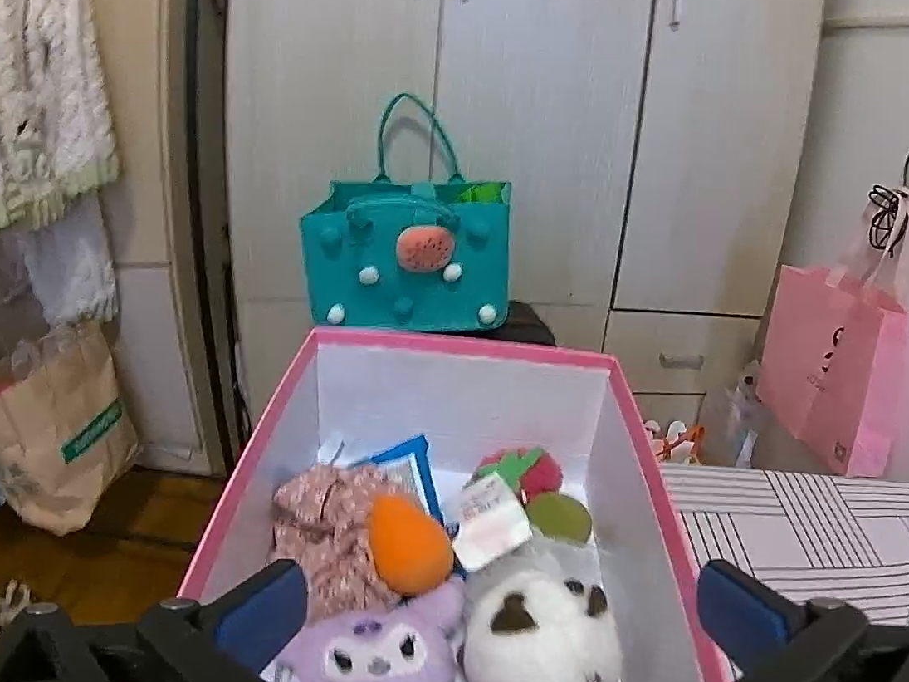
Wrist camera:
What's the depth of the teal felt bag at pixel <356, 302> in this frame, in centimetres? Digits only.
89.3
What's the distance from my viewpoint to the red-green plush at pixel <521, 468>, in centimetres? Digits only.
39.9
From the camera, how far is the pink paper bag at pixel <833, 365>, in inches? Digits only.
33.7
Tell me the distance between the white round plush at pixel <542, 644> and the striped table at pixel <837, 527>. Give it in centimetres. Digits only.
32.6
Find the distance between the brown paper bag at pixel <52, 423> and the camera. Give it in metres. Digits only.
0.913
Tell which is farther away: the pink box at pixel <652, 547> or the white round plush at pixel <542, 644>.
pink box
